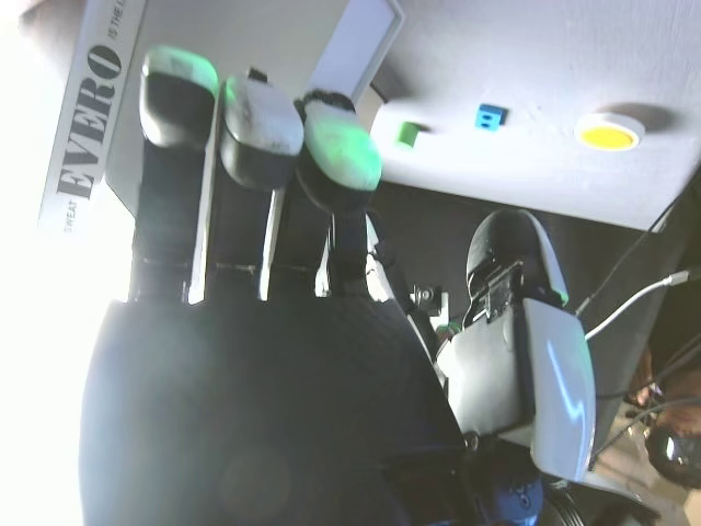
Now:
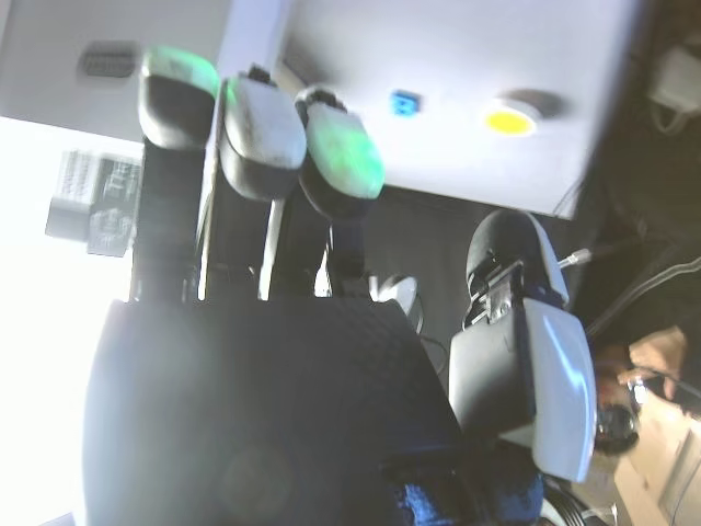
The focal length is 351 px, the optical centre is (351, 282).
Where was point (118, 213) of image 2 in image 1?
hidden
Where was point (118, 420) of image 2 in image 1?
on the gripper
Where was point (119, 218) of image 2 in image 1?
hidden
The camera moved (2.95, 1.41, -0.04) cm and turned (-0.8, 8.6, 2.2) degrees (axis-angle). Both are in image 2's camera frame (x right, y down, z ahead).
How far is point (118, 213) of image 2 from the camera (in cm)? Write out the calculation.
Same point in image 1: hidden, so can't triangulate
Depth by eye ≈ 29.6 cm
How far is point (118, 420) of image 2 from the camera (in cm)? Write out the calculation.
Same point in image 1: it moves with the camera, so can't triangulate
Depth by eye ≈ 5.7 cm
